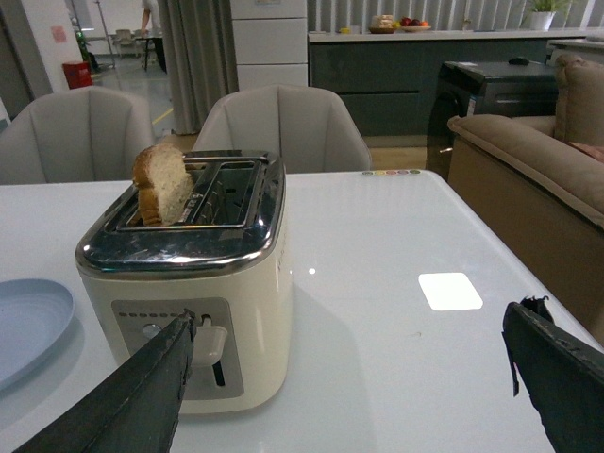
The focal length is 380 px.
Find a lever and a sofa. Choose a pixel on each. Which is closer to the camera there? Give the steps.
Lever: at (209, 340), depth ≈ 25.7 cm
Sofa: at (528, 169), depth ≈ 116.7 cm
Comparison: 25.7 < 116.7
Answer: lever
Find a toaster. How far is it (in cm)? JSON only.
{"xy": [189, 274], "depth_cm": 25.1}
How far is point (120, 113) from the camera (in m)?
1.006
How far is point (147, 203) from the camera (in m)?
0.322
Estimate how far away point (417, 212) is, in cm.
70.2
